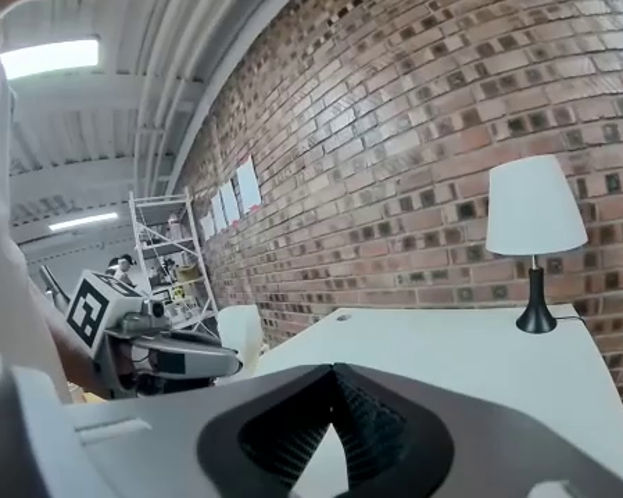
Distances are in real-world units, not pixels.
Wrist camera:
Query: What's the length of the vector from the spot at 235,280 to the spot at 264,115?
Result: 123.1 cm
Query: How far does the spot at 237,343 lie from the point of view of this shot?
Result: 19.3 cm
Query: Camera-to-spot at 430,107 range?
Result: 49.1 cm
Query: What distance separates the spot at 235,280 from the camera?
Result: 168.5 cm
Query: what depth is the spot at 199,307 at
Result: 228.4 cm
Query: Does the camera see the spot at 475,285 at a greater distance than the spot at 340,217?
Result: no
Query: Depth estimate for the spot at 264,115, please.
Result: 104.5 cm
